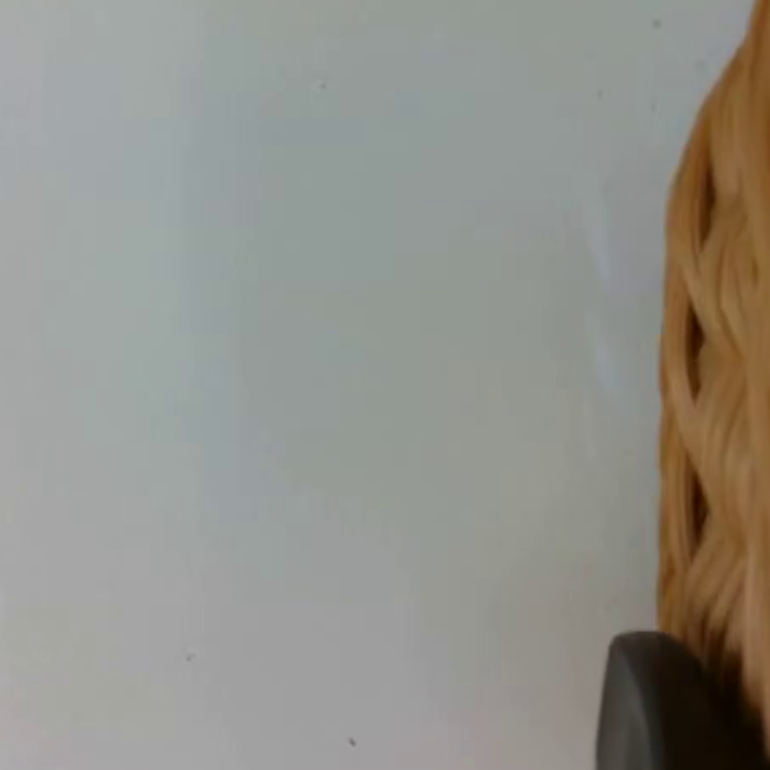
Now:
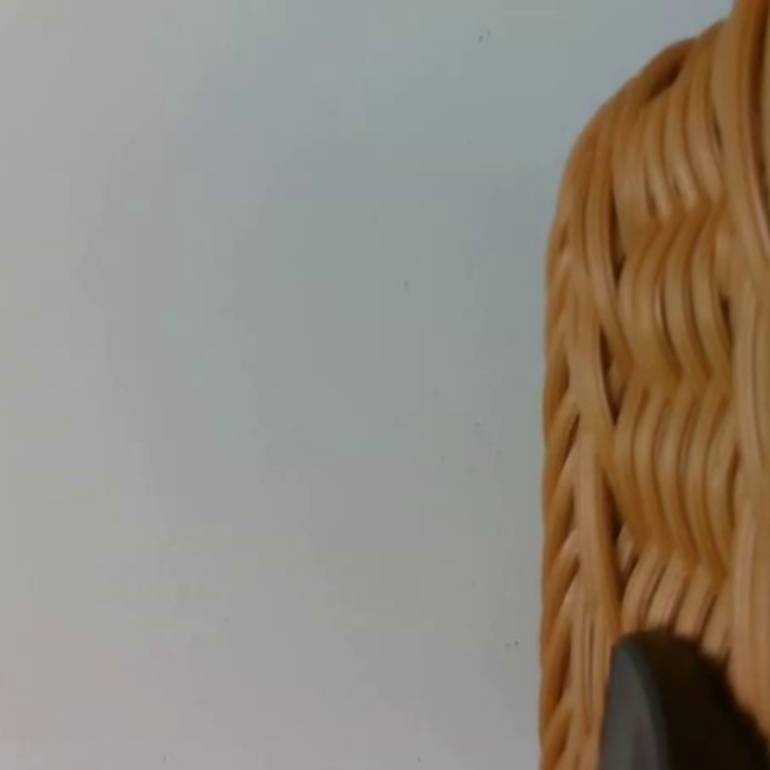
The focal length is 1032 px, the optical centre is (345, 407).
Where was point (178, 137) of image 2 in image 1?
out of view
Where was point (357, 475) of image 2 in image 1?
[447, 153]
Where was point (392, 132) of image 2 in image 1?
out of view
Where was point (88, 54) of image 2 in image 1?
out of view
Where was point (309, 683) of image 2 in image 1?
[416, 505]
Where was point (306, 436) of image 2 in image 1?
[348, 100]
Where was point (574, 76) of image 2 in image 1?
out of view
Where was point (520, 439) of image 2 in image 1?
[735, 40]
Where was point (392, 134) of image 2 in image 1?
out of view
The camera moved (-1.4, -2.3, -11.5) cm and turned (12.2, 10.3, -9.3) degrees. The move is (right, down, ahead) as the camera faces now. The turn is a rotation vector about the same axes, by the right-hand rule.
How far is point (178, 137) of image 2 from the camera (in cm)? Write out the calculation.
Match in image 1: out of view, so can't triangulate
Depth: about 29.0 cm
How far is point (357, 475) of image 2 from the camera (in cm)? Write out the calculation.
Match in image 1: (447, 153)
Lens distortion: small
Corrected for the turn = (447, 153) rotated by (-12.2, -10.3, 9.3) degrees = (282, 382)
Shift in y = 382 - 475 = -93 px
Pixels from centre = 382 - 407 = -25 px
Depth = (focal length * move down - pixels from centre * move ahead) / shift = (1032 * (-2.3) - (-25) * (-11.5)) / (-93) = (-2373.6 - 287.5) / (-93) = -2661.1 / (-93) = 28.6 cm
